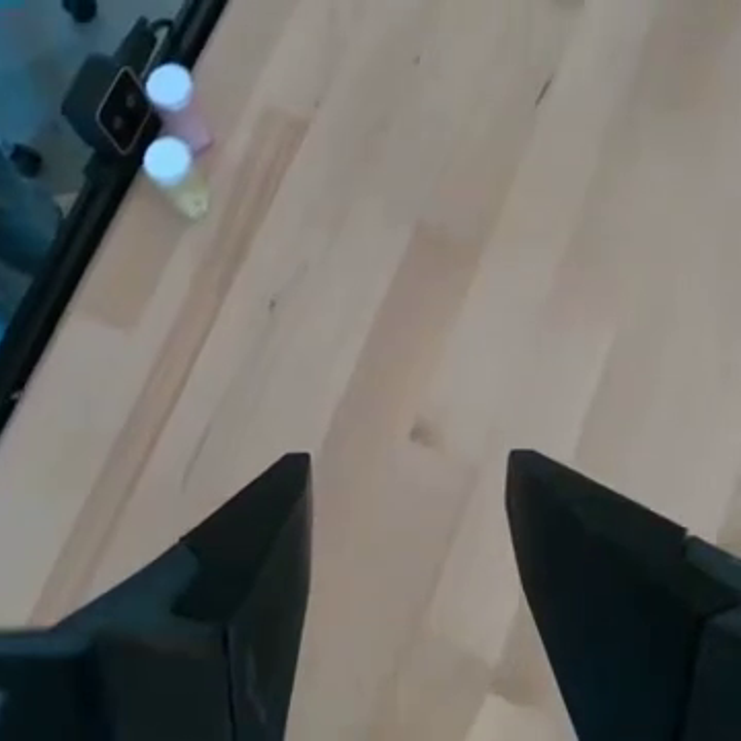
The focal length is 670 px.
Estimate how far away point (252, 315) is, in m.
0.42
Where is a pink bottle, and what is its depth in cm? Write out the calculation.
Position in the image: (169, 85)
Endpoints: (162, 66), (190, 147)
Size in pixels = √((190 - 162)² + (147 - 66)²) = 86 px
Actual size ≈ 5.5 cm
Depth = focal length × actual size / size in pixels = 670 × 5.5 / 86 = 42.8 cm
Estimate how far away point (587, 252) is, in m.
0.42
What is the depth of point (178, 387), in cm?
41.8
